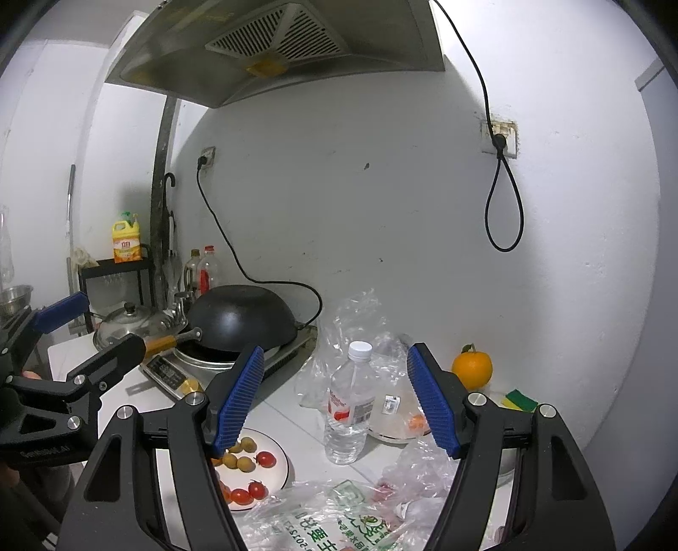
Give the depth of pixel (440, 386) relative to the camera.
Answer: Roughly 0.085m from the viewpoint.
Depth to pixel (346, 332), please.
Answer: 0.469m from the camera.
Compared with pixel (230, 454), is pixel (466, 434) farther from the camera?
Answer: No
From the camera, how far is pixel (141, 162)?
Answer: Pixel (141, 162) sits about 0.918m away.
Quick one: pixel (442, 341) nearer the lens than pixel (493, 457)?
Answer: No
